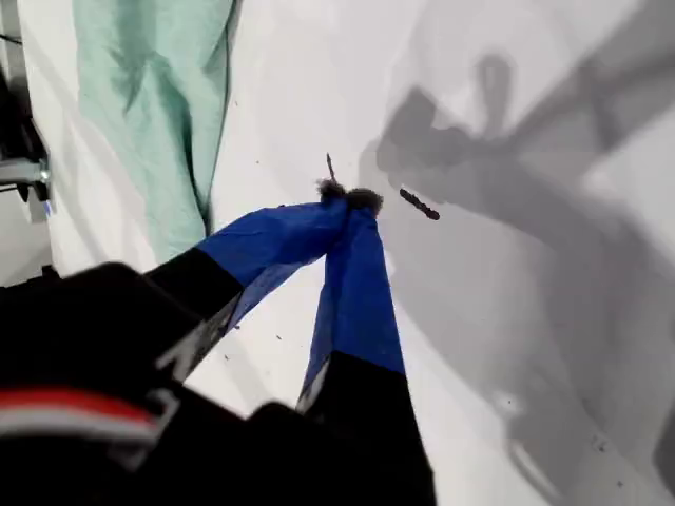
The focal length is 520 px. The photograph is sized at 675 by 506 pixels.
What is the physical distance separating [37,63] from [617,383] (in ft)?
1.691

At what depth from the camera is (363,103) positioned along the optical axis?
0.184 metres

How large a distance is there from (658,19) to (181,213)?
25.8 cm

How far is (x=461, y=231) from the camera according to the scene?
168 millimetres

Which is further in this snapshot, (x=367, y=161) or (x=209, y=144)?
(x=209, y=144)

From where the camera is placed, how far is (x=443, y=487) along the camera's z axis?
211 mm

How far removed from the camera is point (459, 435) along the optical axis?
0.196 m

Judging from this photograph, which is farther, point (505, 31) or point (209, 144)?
point (209, 144)

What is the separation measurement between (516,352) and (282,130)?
13.1 centimetres

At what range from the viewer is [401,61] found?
0.167 m

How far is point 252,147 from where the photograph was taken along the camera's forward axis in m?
0.245

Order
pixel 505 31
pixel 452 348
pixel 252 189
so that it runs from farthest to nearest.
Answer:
pixel 252 189 > pixel 452 348 > pixel 505 31

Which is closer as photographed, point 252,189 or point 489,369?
point 489,369

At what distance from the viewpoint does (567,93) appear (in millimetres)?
131

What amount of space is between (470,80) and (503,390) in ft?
0.329

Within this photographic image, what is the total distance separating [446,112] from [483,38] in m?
0.023

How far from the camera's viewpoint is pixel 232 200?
27.4 cm

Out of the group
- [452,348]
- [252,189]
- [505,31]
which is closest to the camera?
[505,31]

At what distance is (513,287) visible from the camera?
15.9 cm

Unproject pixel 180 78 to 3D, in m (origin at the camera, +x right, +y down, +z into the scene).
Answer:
(-0.079, -0.090, 0.267)

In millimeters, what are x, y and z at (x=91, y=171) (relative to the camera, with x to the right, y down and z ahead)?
(-205, -69, 439)

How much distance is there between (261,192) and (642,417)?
0.584ft

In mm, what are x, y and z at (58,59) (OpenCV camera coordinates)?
(-223, -157, 422)
